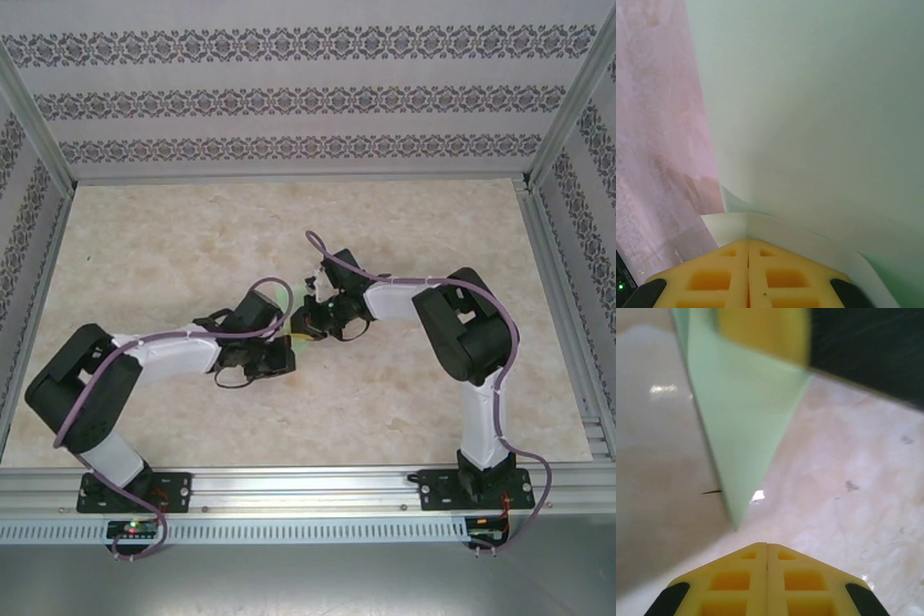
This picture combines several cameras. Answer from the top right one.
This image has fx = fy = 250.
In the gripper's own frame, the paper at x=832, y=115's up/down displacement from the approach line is 57 mm up.
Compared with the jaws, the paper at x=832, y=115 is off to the right.
